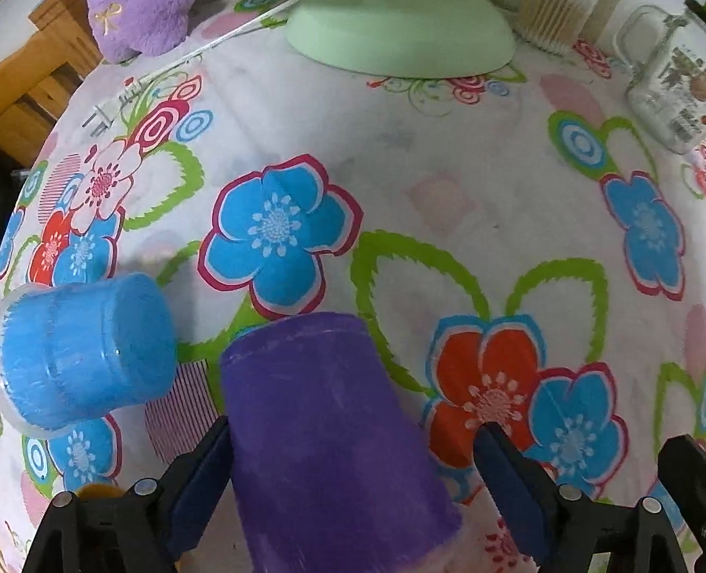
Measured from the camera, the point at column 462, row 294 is 0.14 m away.
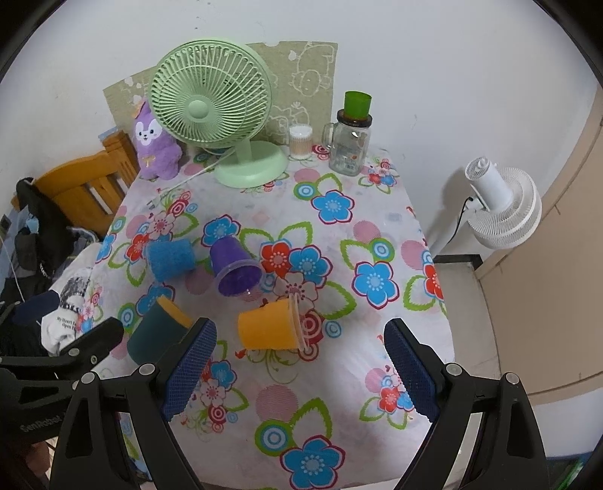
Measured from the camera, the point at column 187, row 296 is 0.35 m away.
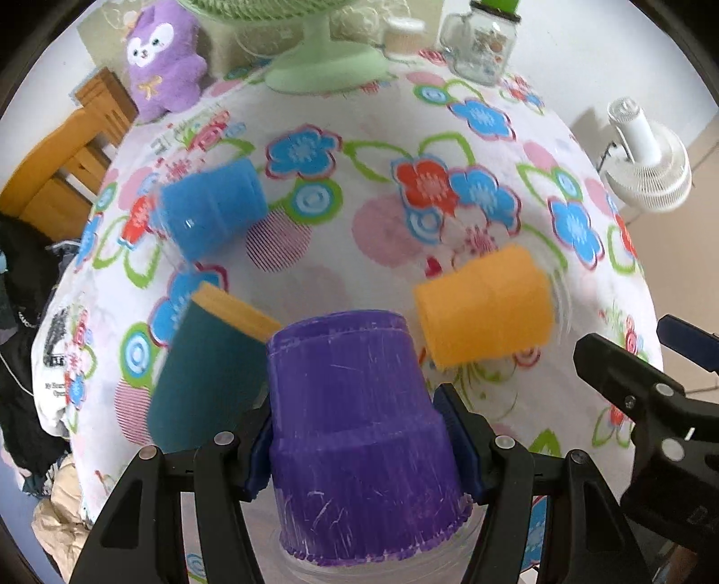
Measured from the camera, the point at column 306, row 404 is 0.08 m away.
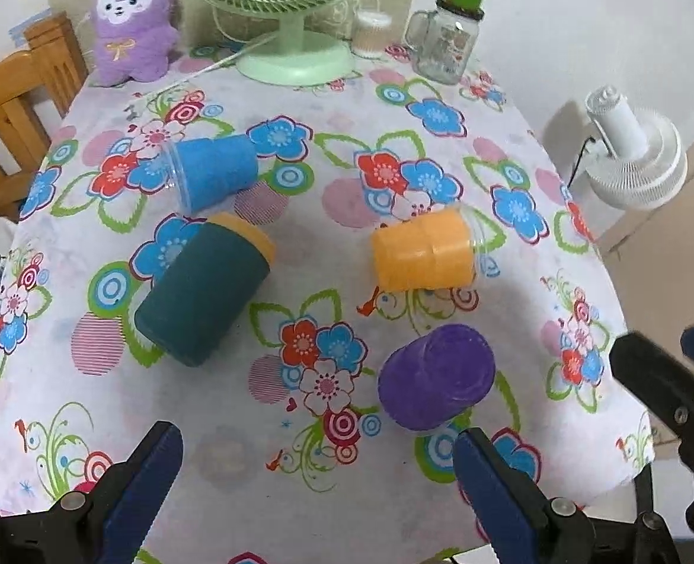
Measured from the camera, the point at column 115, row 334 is 0.26 m away.
